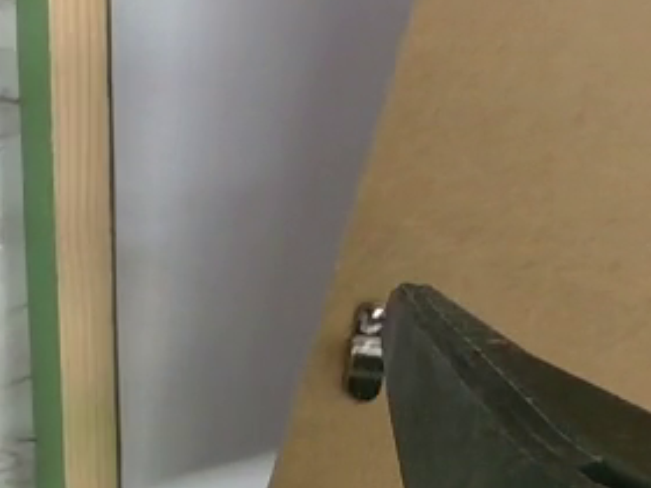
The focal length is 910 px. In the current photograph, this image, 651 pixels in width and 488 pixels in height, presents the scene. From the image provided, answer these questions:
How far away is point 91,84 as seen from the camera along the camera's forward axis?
8.51 inches

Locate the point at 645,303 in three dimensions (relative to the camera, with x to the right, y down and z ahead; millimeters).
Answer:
(61, 11, 184)

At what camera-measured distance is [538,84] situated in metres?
0.171

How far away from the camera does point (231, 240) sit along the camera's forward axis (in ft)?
0.892

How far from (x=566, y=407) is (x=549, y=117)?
0.088 m

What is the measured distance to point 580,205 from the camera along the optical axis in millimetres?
178

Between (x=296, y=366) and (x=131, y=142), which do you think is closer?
(x=131, y=142)

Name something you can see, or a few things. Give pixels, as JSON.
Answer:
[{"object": "small metal clip", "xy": [366, 352]}]

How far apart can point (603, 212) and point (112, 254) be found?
0.409 ft

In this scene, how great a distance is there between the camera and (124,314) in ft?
0.833

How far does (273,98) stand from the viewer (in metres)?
0.271

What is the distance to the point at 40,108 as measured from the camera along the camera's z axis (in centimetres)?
21.3

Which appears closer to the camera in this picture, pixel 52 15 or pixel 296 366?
pixel 52 15

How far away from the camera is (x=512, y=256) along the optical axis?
18.2cm

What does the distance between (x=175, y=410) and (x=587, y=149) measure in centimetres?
15.1

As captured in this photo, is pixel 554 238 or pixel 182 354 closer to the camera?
pixel 554 238

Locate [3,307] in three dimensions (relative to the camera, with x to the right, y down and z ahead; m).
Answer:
(-0.084, 0.017, 0.230)

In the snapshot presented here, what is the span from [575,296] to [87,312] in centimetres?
11.9
